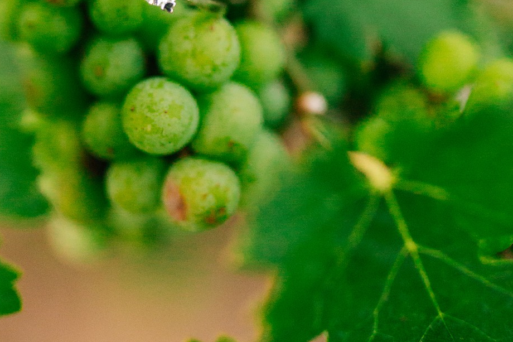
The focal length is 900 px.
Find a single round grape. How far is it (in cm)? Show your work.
Position in the image: (228, 123)
Opposite edges: (214, 157), (242, 86)
Size in the image = √((242 − 214)² + (157 − 86)²) = 76 px
Actual size ≈ 1.2 cm
Depth = focal length × actual size / size in the image = 900 × 1.2 / 76 = 14.2 cm
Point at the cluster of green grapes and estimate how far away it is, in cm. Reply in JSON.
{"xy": [134, 71], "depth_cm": 13.8}
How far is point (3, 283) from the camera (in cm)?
14.2
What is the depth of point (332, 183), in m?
0.14
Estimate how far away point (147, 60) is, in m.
0.14
